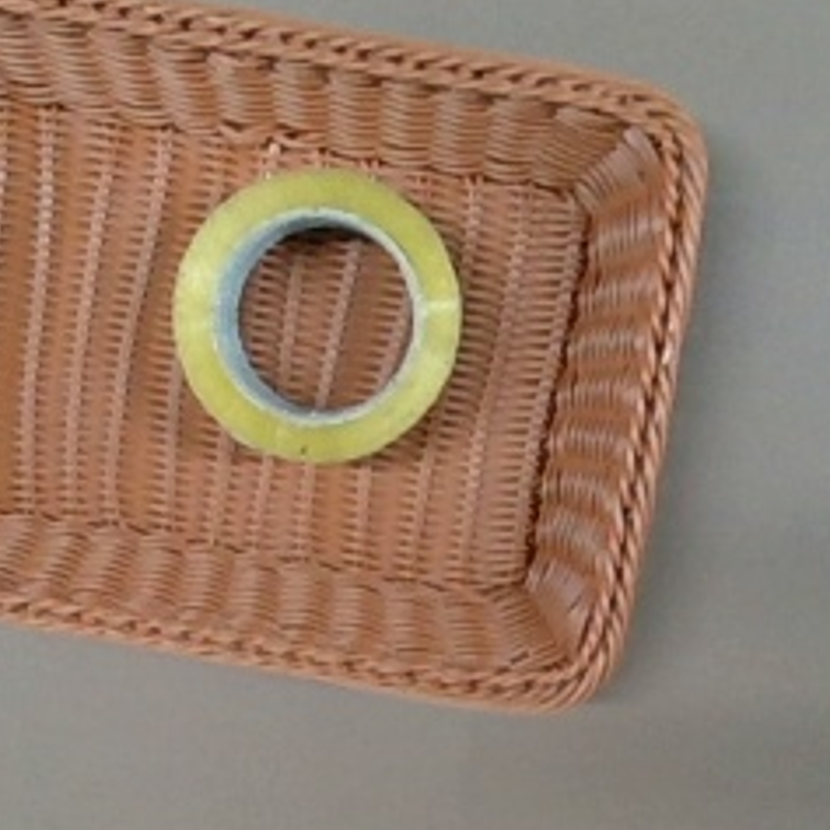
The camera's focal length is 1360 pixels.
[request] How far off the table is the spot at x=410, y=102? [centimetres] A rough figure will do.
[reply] 4 cm
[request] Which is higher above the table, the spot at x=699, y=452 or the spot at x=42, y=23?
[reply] The spot at x=42, y=23
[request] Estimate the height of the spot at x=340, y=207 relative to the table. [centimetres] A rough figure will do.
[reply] 6 cm
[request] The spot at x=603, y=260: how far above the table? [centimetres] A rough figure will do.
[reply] 2 cm
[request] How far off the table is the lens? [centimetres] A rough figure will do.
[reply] 59 cm
